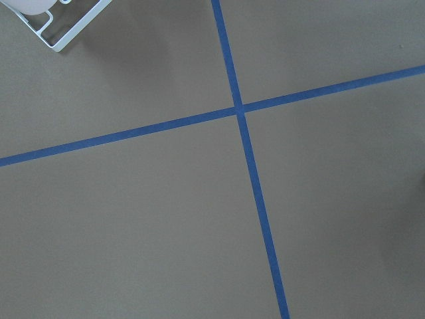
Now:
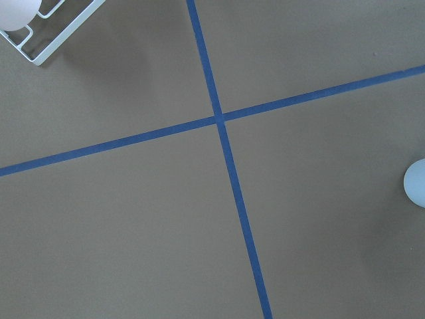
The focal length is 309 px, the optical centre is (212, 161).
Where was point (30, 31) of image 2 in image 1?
[50, 17]
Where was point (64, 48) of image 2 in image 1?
[84, 34]
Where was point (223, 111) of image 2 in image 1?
[243, 102]
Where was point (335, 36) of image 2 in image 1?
[361, 27]
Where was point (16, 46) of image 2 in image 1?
[36, 32]
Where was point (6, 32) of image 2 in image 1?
[25, 16]
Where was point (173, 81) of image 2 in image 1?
[193, 70]
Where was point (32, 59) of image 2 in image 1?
[51, 45]
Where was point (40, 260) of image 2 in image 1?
[56, 248]
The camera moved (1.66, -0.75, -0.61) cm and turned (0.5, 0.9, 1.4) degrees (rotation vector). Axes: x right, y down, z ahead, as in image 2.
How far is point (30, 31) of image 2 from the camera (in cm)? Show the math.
Match in image 1: (50, 17)
Lens distortion: small
Corrected for the turn = (50, 17) rotated by (-0.5, -0.9, -1.4) degrees = (41, 23)
Shift in x = 41 - 30 = 11 px
Pixels from centre = 41 - 212 = -171 px
Depth = (focal length * move right - pixels from centre * move ahead) / shift = (309 * 1.66 - (-171) * (-0.61)) / 11 = (512.94 - 104.31) / 11 = 408.63 / 11 = 37.1 cm
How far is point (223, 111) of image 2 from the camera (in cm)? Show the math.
Match in image 1: (243, 102)
Lens distortion: small
Corrected for the turn = (243, 102) rotated by (-0.5, -0.9, -1.4) degrees = (237, 104)
Shift in x = 237 - 223 = 14 px
Pixels from centre = 237 - 212 = 25 px
Depth = (focal length * move right - pixels from centre * move ahead) / shift = (309 * 1.66 - 25 * (-0.61)) / 14 = (512.94 - (-15.25)) / 14 = 528.19 / 14 = 37.7 cm
